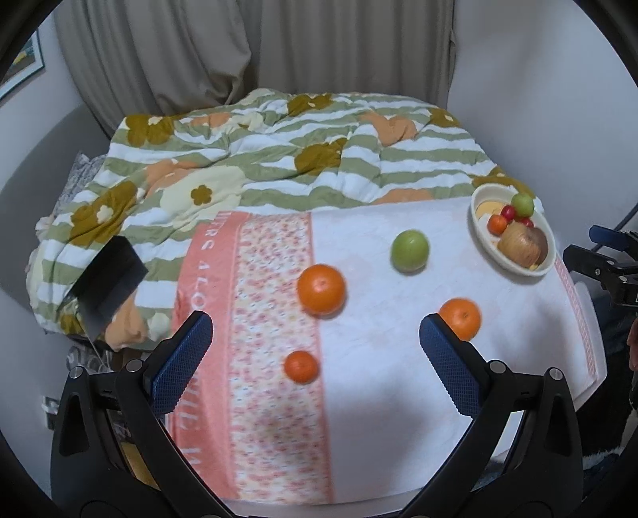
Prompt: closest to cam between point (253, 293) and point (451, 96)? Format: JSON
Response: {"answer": "point (253, 293)"}

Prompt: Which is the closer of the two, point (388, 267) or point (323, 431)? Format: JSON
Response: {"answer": "point (323, 431)"}

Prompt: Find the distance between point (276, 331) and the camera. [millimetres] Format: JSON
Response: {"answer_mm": 281}

